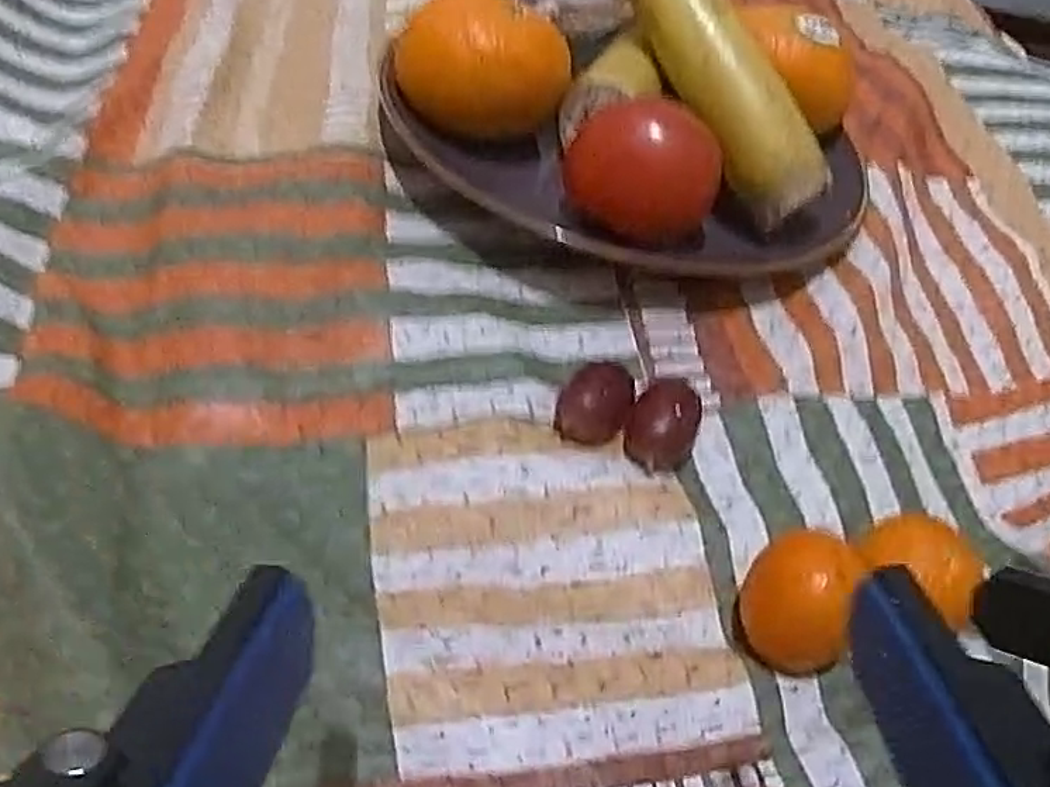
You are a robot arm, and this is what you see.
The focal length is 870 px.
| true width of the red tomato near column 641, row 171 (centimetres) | 4.8 |
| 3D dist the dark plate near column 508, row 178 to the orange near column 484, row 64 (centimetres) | 4.0 |
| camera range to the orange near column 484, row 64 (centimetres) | 28.0 |
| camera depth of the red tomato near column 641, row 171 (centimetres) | 26.0 |
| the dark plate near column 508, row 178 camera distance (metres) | 0.290 |
